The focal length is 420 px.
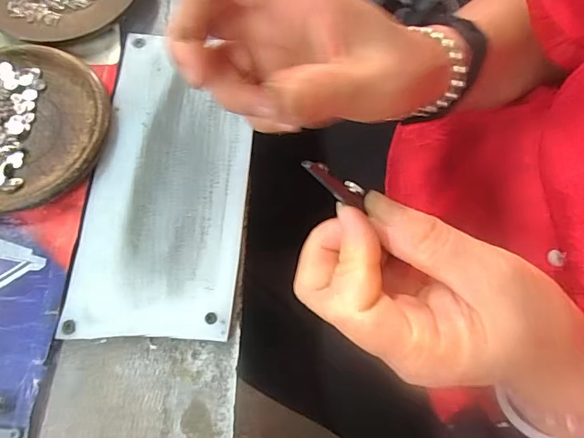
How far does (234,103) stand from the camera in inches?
7.75

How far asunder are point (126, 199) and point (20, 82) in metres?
0.11

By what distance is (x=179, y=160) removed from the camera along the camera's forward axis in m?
0.26

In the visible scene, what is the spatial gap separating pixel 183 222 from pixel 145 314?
2.15 inches

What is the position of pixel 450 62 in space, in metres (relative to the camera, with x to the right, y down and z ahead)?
(0.083, -0.083, 0.219)

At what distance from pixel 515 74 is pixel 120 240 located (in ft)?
0.95

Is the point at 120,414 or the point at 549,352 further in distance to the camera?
the point at 120,414

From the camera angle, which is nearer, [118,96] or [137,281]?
[137,281]

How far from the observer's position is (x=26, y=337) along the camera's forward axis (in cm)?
23.4

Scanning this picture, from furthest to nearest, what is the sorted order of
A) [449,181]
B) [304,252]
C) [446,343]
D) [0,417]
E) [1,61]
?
[449,181]
[1,61]
[0,417]
[304,252]
[446,343]

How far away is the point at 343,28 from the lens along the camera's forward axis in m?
0.17

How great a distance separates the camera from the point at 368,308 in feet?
0.52

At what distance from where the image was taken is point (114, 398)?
0.23m

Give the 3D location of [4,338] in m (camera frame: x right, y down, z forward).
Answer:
(-0.158, 0.064, 0.235)

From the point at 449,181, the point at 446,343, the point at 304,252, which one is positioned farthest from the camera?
the point at 449,181

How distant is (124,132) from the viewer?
0.866 feet

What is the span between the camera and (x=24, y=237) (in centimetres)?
24.9

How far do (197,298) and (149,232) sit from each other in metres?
0.05

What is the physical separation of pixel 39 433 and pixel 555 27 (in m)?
0.39

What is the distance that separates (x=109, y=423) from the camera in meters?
0.23

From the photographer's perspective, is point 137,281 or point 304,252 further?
point 137,281

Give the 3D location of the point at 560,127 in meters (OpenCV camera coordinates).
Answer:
(0.167, -0.058, 0.266)

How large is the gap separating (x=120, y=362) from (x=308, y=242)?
0.13m
